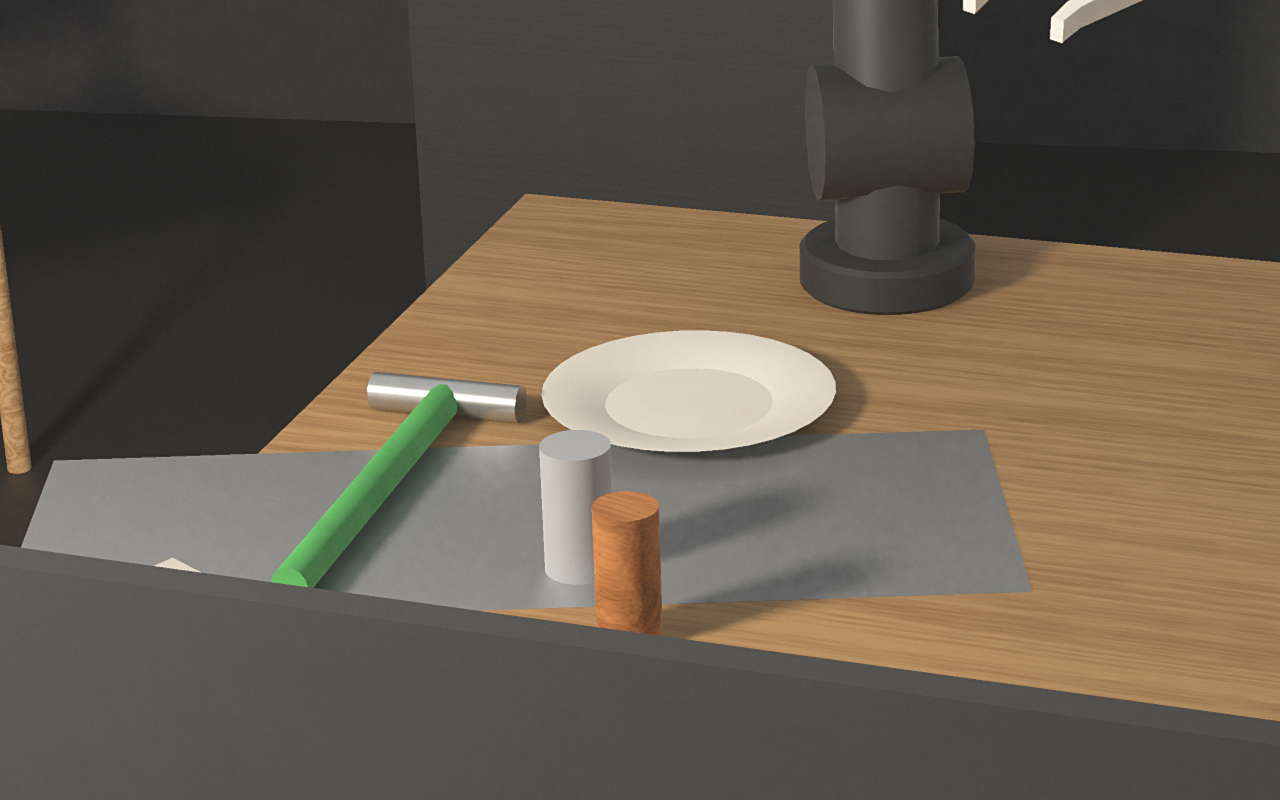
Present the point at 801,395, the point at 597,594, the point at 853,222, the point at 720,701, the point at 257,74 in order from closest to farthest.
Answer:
the point at 720,701 < the point at 597,594 < the point at 801,395 < the point at 853,222 < the point at 257,74

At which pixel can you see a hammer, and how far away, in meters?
[396, 457], 1.952 meters

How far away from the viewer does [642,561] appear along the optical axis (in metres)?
1.726

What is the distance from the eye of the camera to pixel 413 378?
2062mm

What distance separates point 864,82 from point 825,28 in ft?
4.121

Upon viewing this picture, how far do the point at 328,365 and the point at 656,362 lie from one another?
166.0 cm

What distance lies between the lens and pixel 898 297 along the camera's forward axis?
2199 mm

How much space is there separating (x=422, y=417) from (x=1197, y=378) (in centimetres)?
55.5

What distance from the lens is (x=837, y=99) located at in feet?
7.102

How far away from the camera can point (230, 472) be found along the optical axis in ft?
6.535

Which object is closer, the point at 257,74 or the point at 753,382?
the point at 753,382

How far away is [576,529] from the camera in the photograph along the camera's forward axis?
1.813 m

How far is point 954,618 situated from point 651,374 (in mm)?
410

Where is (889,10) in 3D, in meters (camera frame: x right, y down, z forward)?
(0.184, -0.287, 2.154)

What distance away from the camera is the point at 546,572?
6.047 feet

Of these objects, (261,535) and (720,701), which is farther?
(261,535)

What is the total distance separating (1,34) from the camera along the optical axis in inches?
183.15

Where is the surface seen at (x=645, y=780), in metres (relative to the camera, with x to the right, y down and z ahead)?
(0.003, 0.177, 1.358)
